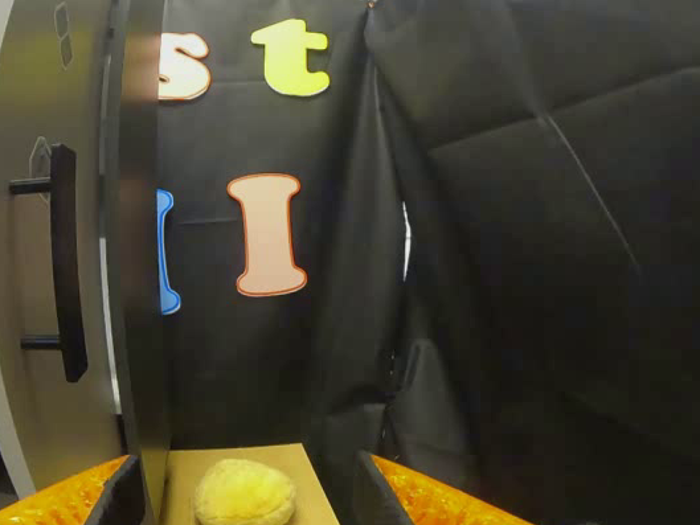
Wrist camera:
Input: Does the surface at (229, 167) sit beyond the 800 millimetres mark from the camera? (yes/no)
Output: no
Input: How far off is the surface at (226, 242) from whoever took this picture, in mm? No need to be exact. Just the number.
Output: 342
Input: Can you tell me whether the surface at (188, 300) or the surface at (540, 15) is closer to the camera?
Output: surface at (540, 15)
Input: Give me the direct distance from the surface at (188, 300) to the surface at (229, 167). Measure in mm. No need to be exact. Just the number.
Output: 133
Input: How far is the surface at (422, 438) from the surface at (226, 242), in mm? No need to be exact. Just the number.
Output: 255
Input: For this image, determine the depth of the surface at (318, 396). Measure in mm. No need to be exact. Just the number.
Output: 375
Input: What's the camera depth reading for the surface at (197, 126), in mm? No need to be exact. Just the number.
Output: 331
